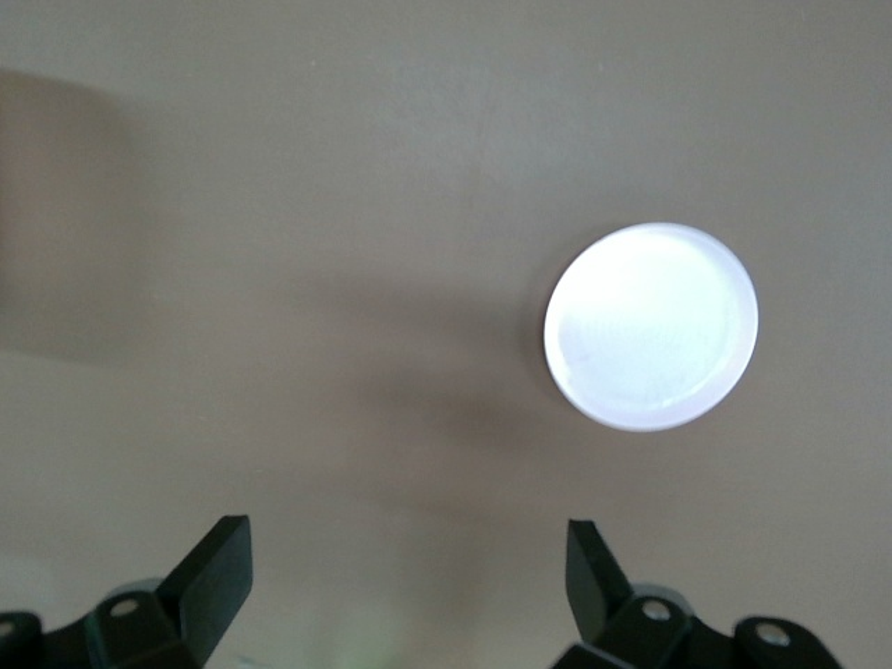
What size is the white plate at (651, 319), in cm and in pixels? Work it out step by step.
Actual size ~ 18.7 cm
Opposite edges: (545, 326), (757, 326)
Size in the image = 757 - 545 = 212 px
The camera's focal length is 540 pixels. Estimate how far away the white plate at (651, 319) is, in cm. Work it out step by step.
Distance = focal length * actual size / size in the image = 540 * 18.7 / 212 = 47.6 cm
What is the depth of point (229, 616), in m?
0.132
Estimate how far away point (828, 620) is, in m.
0.552
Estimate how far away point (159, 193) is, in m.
0.492
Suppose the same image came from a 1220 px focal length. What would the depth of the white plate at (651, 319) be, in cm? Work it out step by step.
Distance = focal length * actual size / size in the image = 1220 * 18.7 / 212 = 107.6 cm
